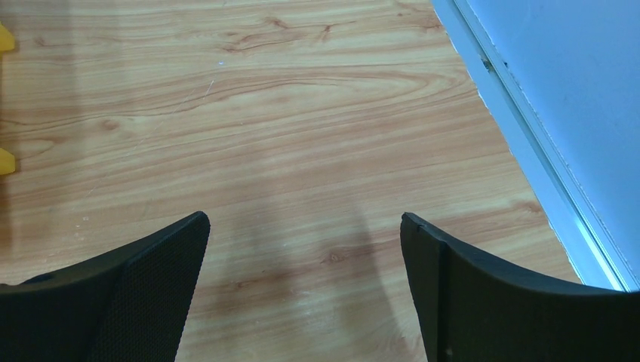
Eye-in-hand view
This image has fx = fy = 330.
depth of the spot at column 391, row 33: 262 mm.
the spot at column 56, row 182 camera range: 182 mm.
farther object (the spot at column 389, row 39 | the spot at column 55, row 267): The spot at column 389, row 39.
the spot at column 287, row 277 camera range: 177 mm.
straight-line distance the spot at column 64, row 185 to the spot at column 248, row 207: 104 mm.
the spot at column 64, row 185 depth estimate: 182 mm.
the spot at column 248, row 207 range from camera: 190 mm.
